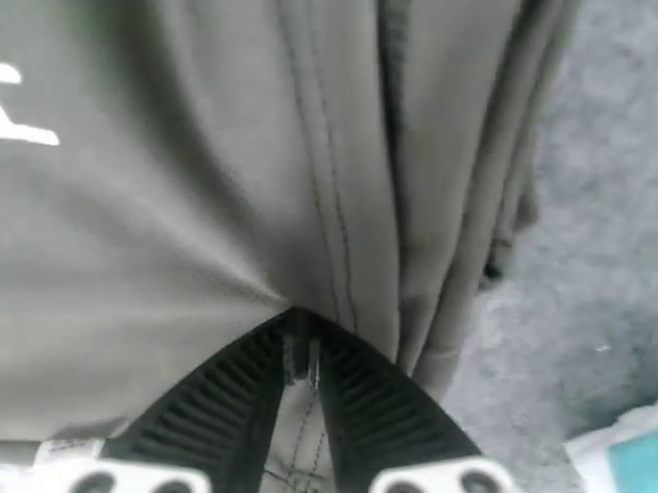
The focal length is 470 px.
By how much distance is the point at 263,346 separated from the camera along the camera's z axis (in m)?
0.115

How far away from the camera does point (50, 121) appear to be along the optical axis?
107 millimetres

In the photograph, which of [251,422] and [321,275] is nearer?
[251,422]

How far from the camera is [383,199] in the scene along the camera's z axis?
111 mm

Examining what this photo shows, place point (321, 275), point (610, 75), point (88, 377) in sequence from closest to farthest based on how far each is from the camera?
point (610, 75) < point (321, 275) < point (88, 377)

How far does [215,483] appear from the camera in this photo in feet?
0.254

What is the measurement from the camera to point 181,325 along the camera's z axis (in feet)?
0.438

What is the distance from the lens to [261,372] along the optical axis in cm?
10.6

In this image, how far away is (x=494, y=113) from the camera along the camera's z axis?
0.101 meters

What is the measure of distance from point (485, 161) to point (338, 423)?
6.5cm

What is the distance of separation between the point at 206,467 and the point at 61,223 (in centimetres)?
7.5

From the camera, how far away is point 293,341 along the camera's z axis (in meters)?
0.120

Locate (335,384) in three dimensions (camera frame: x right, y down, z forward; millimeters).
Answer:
(1, 30, 103)

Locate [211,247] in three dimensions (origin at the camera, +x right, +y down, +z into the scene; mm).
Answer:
(-30, 0, 121)

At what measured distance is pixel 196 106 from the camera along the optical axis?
106 mm

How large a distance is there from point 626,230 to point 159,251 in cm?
11.9

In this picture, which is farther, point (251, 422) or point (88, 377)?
point (88, 377)

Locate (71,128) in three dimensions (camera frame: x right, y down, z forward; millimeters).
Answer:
(-58, -27, 108)

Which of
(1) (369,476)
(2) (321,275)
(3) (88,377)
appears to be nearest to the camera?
(1) (369,476)

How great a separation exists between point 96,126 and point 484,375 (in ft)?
0.410

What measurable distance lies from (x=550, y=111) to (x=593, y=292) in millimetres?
53

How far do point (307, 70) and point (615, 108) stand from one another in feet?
0.225

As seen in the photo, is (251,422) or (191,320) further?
(191,320)
